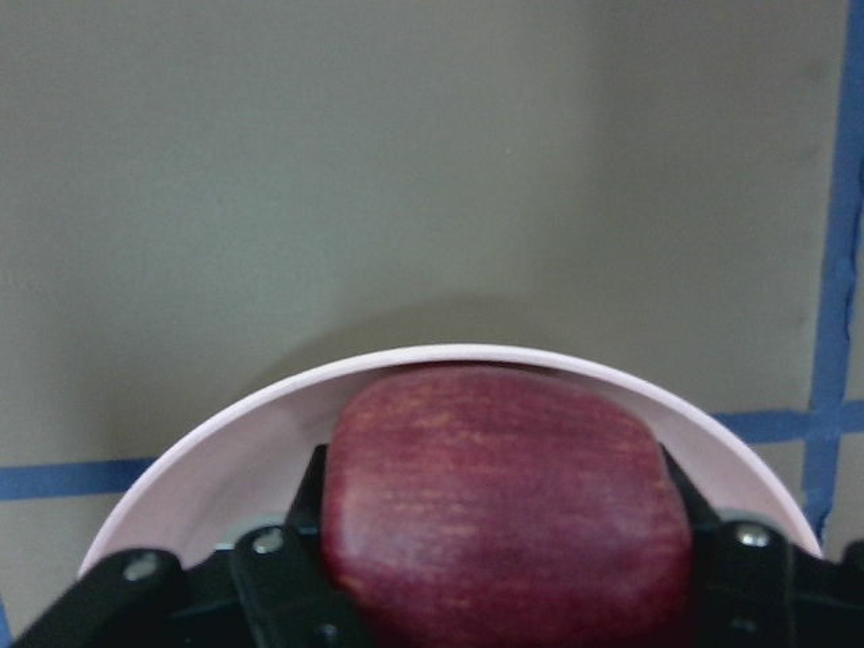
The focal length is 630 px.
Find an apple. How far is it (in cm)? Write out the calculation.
Position in the image: (502, 509)
Opposite edges: (323, 505), (682, 505)
Size in the image = 682 - 323 = 359 px
True size: about 6.5 cm
Distance = focal length * true size / size in the image = 630 * 6.5 / 359 = 11.4 cm
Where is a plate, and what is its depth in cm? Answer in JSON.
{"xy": [230, 478], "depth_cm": 15.7}
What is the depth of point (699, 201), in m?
0.16
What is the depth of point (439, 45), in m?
0.15
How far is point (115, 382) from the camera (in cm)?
16.5
